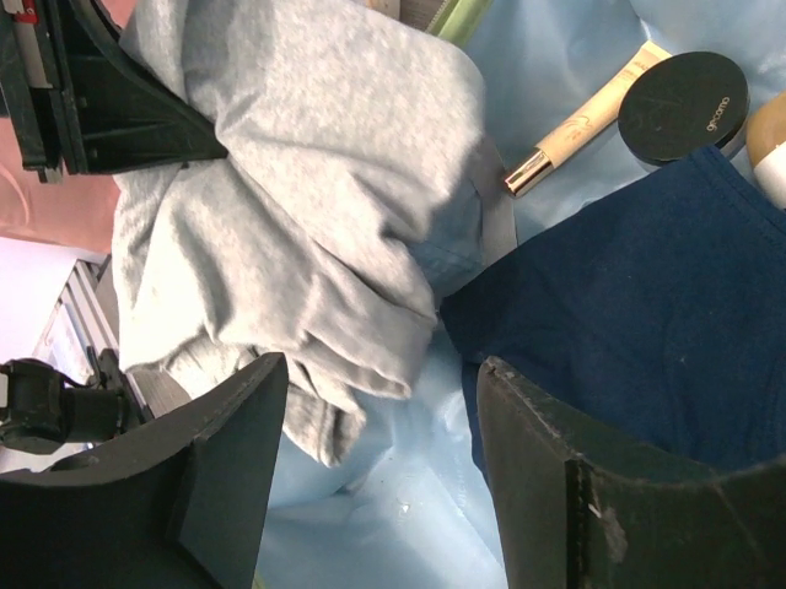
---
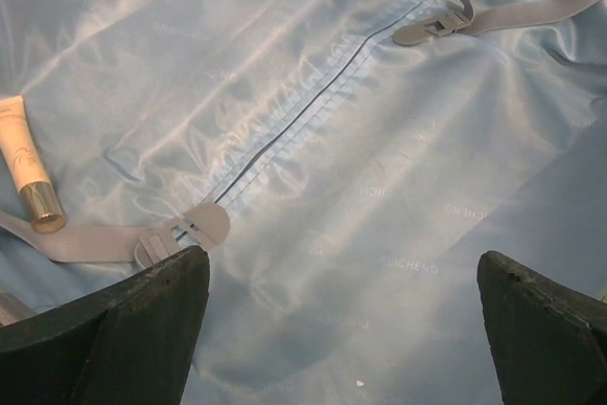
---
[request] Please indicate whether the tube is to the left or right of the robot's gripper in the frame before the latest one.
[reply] right
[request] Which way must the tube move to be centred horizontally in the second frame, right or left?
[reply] right
